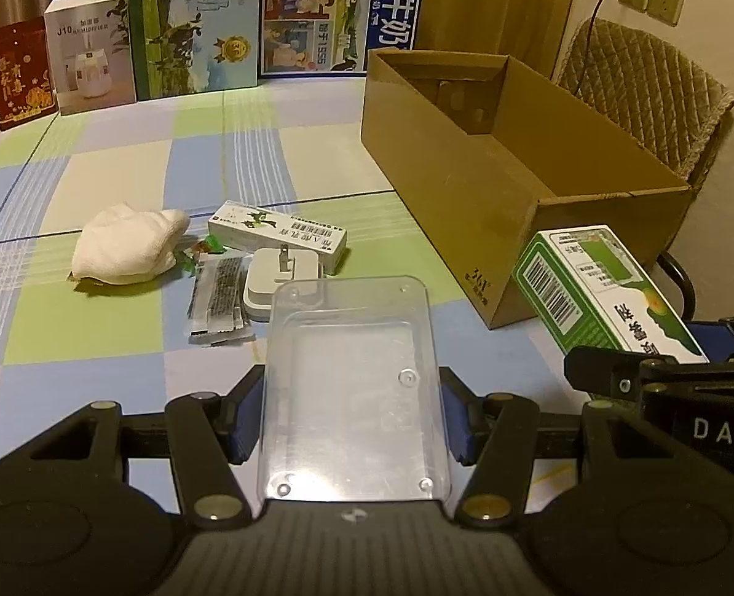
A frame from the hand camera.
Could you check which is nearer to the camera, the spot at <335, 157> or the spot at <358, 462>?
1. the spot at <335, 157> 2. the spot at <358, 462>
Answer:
2
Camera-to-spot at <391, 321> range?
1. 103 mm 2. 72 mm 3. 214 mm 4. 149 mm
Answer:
4
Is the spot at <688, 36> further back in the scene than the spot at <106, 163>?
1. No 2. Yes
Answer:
2
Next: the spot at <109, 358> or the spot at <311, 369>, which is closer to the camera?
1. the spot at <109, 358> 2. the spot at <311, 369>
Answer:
2
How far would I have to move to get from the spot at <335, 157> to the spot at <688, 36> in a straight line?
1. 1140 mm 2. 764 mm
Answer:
2
